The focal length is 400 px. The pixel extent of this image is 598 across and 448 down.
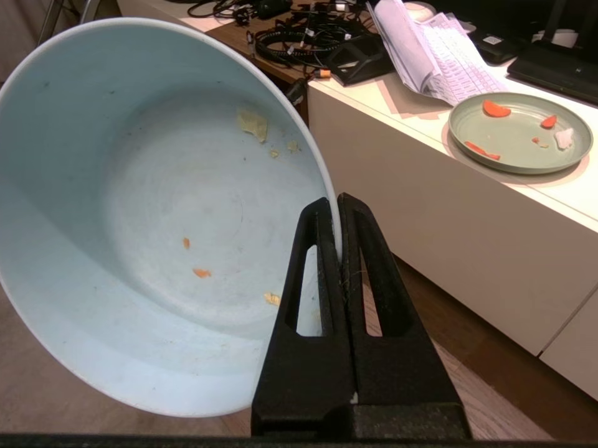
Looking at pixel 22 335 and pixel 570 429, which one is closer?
pixel 570 429

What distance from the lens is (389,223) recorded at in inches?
32.50

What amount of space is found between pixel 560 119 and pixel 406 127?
0.24m

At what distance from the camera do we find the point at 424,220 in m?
0.74

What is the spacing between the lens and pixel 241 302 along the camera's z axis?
184 millimetres

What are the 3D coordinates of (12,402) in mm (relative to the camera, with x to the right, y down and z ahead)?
(-572, 356, 799)

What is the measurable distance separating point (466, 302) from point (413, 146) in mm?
326

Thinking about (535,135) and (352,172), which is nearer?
(535,135)

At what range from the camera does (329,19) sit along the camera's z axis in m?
0.95

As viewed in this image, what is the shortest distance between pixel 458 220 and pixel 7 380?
0.95 metres

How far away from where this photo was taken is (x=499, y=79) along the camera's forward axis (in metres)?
0.74

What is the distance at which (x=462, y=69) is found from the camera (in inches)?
28.97

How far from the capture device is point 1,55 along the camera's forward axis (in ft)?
5.25

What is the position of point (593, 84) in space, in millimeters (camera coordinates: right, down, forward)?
(507, -239, 680)

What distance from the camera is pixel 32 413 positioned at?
2.541ft

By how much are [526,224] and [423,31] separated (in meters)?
0.47

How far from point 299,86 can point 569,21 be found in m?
0.52

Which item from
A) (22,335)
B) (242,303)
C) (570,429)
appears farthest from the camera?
(22,335)

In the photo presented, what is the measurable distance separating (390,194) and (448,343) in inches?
13.25

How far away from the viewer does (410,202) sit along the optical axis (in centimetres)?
74.6

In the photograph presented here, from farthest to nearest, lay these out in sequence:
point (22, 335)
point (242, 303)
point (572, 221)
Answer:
1. point (22, 335)
2. point (572, 221)
3. point (242, 303)

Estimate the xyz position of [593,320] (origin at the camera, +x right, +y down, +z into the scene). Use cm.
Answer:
(43.1, 14.1, 57.8)

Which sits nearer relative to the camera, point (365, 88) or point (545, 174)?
point (545, 174)
